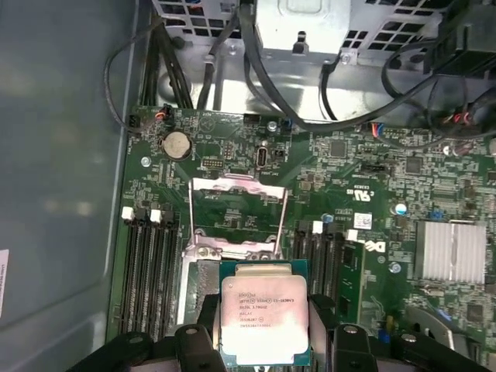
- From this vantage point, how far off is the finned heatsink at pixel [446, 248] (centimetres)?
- 21.8 cm
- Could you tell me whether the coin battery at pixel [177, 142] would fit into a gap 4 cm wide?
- Yes
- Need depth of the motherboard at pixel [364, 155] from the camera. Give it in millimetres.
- 234 mm
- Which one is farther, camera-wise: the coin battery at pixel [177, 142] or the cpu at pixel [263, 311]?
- The coin battery
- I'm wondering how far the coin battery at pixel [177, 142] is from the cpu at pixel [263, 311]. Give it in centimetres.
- 13.8 cm
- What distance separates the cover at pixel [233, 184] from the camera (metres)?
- 0.233 m
